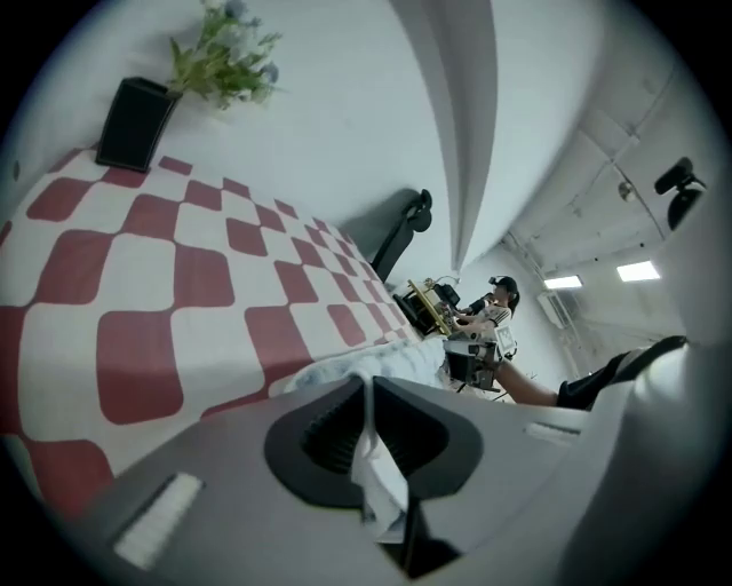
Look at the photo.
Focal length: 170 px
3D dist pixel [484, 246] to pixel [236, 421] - 371.9 centimetres
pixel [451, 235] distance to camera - 169.9 centimetres
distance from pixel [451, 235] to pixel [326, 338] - 188.9 centimetres
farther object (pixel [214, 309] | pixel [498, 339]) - pixel [498, 339]
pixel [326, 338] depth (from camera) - 24.4 centimetres
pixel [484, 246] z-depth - 282.0 centimetres
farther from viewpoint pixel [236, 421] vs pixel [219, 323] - pixel [219, 323]
